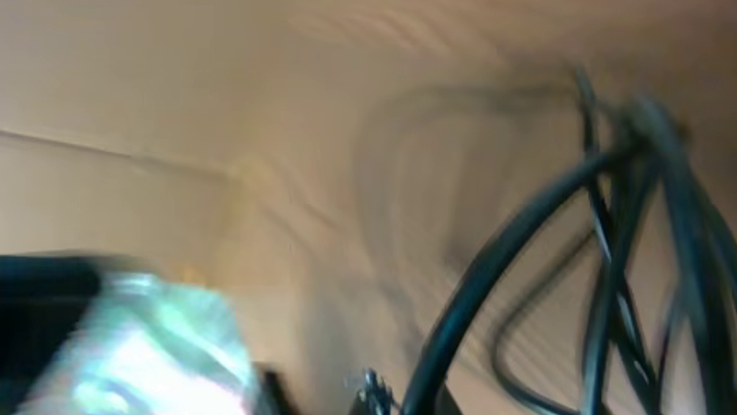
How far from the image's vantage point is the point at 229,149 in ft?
2.893

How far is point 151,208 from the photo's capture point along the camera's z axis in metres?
0.867

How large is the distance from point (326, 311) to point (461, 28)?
0.919 ft

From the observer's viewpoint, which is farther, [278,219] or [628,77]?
[278,219]

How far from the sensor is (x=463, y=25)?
0.372m

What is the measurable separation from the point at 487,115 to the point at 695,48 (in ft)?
0.431

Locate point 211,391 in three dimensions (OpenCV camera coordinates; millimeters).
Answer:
(-302, 356, 1016)

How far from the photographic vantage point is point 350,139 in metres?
0.516

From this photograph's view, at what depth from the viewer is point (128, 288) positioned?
0.891 meters

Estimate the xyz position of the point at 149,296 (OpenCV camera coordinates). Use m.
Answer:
(-0.374, 0.154, 0.913)

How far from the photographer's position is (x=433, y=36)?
1.334 ft

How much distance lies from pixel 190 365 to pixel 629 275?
0.913 meters

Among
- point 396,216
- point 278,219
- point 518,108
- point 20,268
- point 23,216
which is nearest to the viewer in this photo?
point 20,268

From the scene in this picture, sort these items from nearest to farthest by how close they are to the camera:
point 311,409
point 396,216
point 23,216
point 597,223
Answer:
1. point 597,223
2. point 396,216
3. point 311,409
4. point 23,216

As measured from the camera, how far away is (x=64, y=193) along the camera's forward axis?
2.665 feet

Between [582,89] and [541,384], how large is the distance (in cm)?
15.0

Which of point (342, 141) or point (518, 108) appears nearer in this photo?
point (518, 108)

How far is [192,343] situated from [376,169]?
2.198 feet

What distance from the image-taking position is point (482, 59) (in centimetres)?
34.6

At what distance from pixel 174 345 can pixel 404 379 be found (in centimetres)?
71.2

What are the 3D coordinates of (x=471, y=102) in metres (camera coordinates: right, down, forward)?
(0.068, -0.069, 0.349)

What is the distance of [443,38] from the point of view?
0.394 meters
